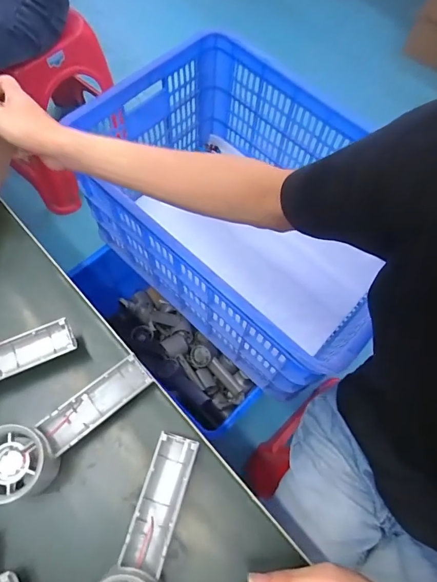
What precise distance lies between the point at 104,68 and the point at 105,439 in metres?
1.048

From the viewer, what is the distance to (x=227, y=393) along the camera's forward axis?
96.3cm

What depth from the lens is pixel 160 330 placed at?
101.2 centimetres

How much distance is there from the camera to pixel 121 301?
3.253ft

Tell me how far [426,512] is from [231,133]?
0.798m

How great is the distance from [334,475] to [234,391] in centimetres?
44.7

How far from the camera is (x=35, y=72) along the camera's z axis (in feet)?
3.115

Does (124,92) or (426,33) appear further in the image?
(426,33)

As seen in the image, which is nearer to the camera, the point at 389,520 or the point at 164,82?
the point at 389,520

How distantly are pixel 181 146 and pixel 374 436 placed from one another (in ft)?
2.331

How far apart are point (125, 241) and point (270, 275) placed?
0.319 metres

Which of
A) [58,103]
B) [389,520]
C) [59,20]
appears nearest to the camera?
[389,520]

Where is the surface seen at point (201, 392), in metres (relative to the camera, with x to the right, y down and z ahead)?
(-0.038, 0.223, 0.874)

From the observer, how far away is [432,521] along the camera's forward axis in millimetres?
467

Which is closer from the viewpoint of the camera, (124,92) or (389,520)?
(389,520)

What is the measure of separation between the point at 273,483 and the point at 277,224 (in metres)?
0.642

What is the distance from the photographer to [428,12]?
136.7cm

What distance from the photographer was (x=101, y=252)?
0.887 metres

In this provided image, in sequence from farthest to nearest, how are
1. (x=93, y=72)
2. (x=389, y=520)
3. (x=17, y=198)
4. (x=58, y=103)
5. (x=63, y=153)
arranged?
1. (x=58, y=103)
2. (x=17, y=198)
3. (x=93, y=72)
4. (x=389, y=520)
5. (x=63, y=153)

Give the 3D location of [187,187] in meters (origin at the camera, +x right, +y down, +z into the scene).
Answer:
(-0.034, -0.115, 0.441)

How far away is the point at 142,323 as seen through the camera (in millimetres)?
1004

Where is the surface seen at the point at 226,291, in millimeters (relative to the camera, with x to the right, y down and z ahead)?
(11, 1, 571)

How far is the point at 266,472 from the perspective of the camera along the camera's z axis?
2.968 feet
